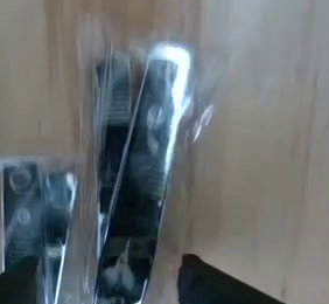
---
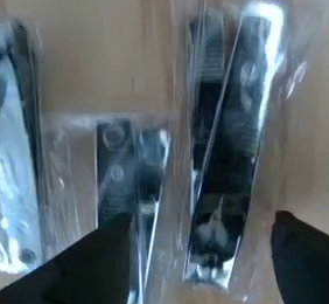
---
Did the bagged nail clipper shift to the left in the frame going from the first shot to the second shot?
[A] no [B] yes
[A]
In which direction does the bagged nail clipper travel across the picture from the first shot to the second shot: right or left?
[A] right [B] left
[A]
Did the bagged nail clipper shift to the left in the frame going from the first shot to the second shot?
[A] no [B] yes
[A]
